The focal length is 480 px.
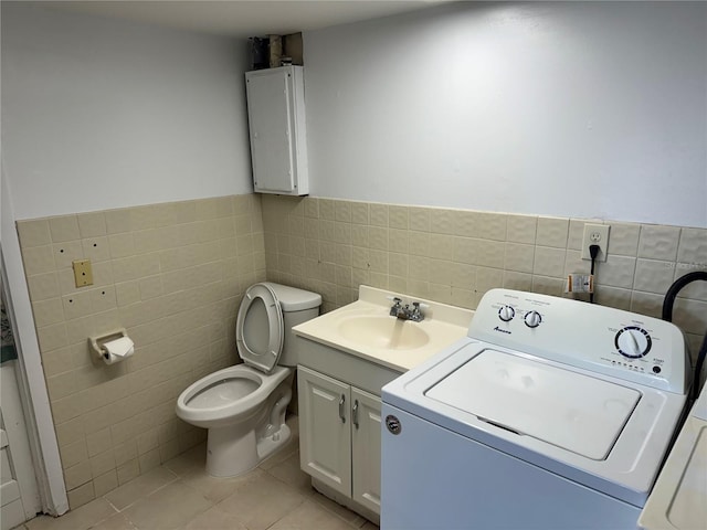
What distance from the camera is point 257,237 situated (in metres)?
2.66

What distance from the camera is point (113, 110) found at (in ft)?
6.57

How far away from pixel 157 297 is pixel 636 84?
6.79 ft

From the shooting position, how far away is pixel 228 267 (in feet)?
8.32

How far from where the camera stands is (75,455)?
2.06 meters

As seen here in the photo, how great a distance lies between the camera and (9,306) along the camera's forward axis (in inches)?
71.8

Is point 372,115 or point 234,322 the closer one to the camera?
point 372,115

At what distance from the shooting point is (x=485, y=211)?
1.84m

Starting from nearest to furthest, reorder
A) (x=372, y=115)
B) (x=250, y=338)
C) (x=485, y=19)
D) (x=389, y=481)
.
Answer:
(x=389, y=481) < (x=485, y=19) < (x=372, y=115) < (x=250, y=338)

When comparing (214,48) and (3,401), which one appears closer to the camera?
(3,401)

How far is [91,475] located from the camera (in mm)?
2127

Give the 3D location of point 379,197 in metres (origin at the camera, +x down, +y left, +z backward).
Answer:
(-0.30, -0.12, -2.15)

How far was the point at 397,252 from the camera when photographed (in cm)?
214

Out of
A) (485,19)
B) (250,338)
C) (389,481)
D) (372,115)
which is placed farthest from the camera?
(250,338)

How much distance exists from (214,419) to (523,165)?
1.62 m

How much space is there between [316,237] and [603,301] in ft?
4.37

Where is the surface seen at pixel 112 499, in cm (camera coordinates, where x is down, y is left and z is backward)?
(105, 108, -215)

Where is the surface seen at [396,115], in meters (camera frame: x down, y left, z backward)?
(-0.62, -0.18, -2.01)

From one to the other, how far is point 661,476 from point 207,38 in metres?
2.36

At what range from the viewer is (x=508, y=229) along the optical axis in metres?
1.79

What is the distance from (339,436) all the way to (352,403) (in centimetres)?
19

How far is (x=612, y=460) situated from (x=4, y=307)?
2.06m

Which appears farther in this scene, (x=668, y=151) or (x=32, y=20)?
(x=32, y=20)
